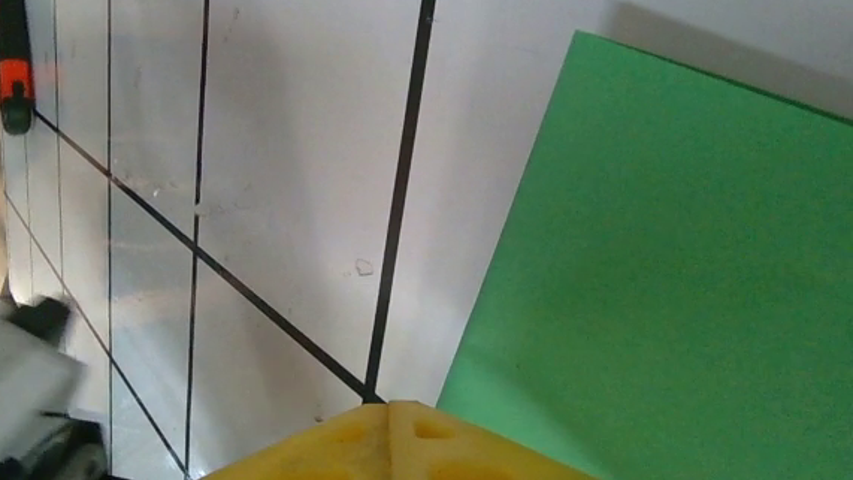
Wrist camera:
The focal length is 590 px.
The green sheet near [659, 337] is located 44 mm from the end effector's fingertips.
